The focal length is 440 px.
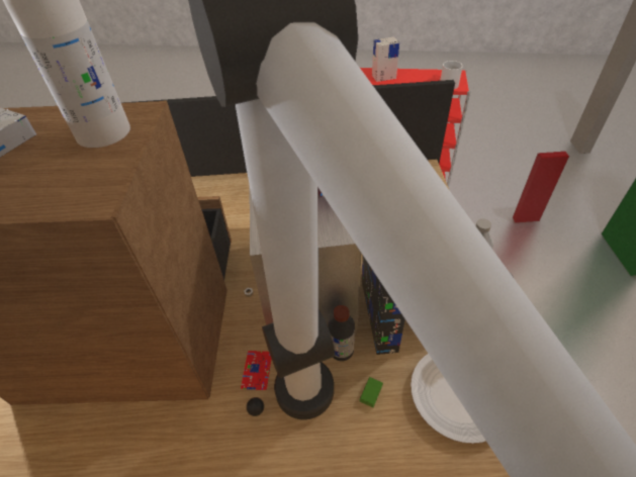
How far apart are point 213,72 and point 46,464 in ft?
2.754

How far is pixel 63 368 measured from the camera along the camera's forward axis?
2.531 feet

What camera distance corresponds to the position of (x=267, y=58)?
28.3 cm

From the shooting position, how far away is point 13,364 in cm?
75.9

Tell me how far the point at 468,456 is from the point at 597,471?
637mm

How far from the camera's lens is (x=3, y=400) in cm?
88.9

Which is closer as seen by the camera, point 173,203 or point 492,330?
point 492,330

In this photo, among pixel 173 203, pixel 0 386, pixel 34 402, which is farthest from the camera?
pixel 34 402

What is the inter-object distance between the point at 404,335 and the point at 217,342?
0.408 meters

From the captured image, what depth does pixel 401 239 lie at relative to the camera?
0.829 ft

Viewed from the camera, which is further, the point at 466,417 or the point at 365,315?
the point at 365,315

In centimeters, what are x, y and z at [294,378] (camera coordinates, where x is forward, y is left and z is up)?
(76.5, 4.1, -24.5)

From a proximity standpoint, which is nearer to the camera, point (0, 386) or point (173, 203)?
point (173, 203)

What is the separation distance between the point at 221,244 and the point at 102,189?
1.712 feet

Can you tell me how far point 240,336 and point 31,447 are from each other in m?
0.433

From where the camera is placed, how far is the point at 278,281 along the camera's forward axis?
52.9cm

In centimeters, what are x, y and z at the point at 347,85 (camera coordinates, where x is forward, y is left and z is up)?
(27.2, -1.8, 9.5)

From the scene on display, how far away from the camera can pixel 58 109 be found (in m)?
0.689

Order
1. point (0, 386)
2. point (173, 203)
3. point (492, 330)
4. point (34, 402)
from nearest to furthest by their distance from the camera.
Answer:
point (492, 330)
point (173, 203)
point (0, 386)
point (34, 402)

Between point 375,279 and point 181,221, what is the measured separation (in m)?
0.372

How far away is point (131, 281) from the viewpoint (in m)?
0.593

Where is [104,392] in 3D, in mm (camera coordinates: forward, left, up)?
(845, 412, -298)

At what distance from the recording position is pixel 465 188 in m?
2.438
